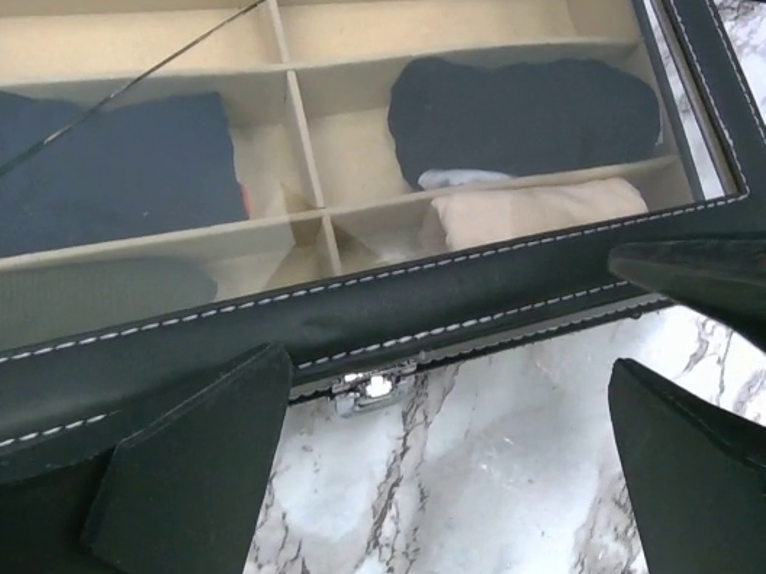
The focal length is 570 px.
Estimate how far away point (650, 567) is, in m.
0.113
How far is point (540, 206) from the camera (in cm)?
22.8
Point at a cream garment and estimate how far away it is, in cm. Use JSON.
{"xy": [463, 221], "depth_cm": 21.4}
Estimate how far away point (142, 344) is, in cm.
14.5
